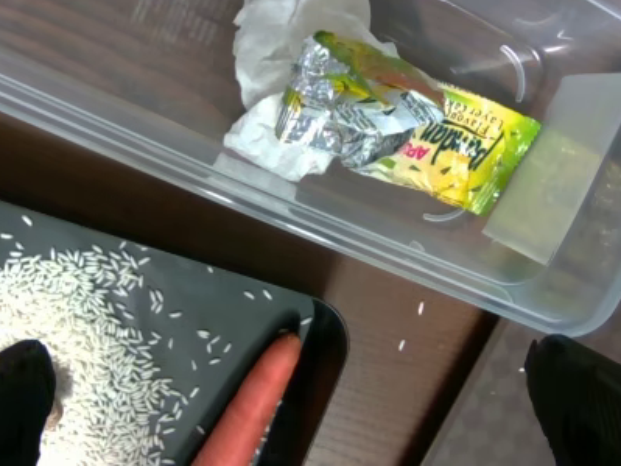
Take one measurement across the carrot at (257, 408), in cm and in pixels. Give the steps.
True size ≈ 2.3 cm
Edge pixels: (235, 395), (273, 418)
Size in the image = √((273 − 235)² + (418 − 395)²) = 44 px
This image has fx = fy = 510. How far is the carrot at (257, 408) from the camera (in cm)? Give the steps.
Distance from the camera = focal length × true size / size in the image = 510 × 2.3 / 44 = 26.7 cm
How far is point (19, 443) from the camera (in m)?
0.085
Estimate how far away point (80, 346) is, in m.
0.261
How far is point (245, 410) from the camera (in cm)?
25.9
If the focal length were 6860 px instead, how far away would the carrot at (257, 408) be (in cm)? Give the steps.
Distance from the camera = focal length × true size / size in the image = 6860 × 2.3 / 44 = 358.6 cm
